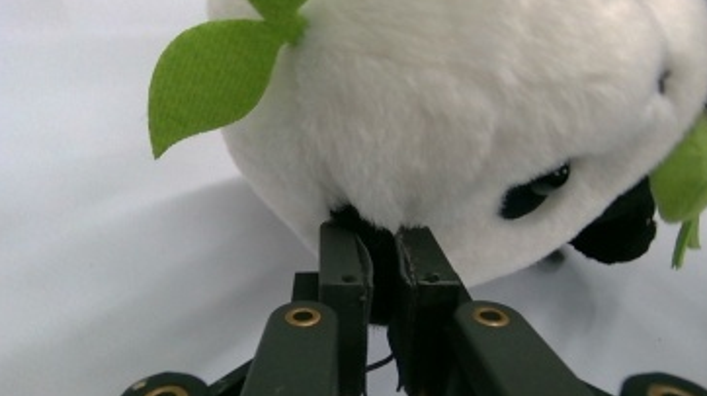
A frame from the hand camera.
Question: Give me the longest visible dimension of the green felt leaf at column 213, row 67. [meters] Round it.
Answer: 0.03 m.

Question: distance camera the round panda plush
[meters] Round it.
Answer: 0.10 m.

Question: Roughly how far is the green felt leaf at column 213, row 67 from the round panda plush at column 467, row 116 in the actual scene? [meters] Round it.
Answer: 0.06 m.

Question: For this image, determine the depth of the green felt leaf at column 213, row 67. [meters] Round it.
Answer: 0.09 m.

